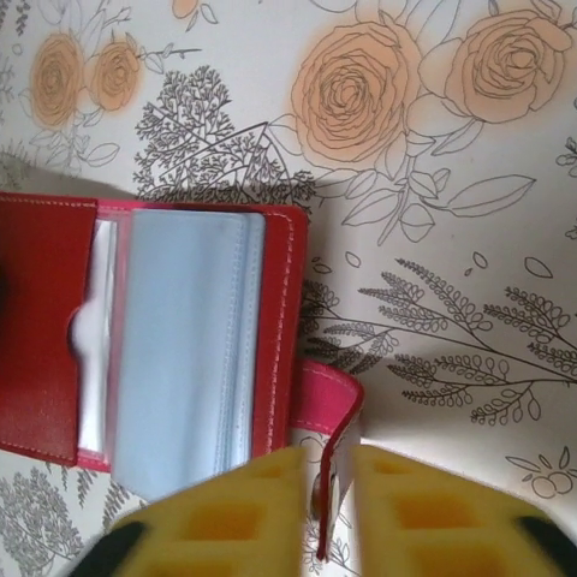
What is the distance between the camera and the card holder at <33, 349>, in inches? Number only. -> 7.1
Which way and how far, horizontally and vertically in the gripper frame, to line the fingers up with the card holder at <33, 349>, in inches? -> 4.5 left; 1.0 down
